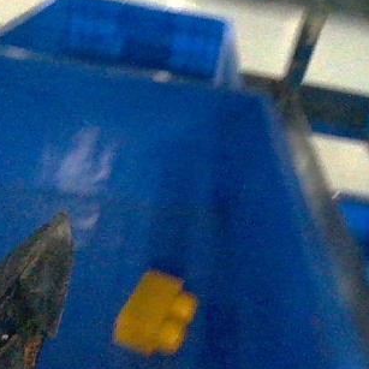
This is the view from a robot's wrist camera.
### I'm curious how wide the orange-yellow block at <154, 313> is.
Probably around 6.0 cm.

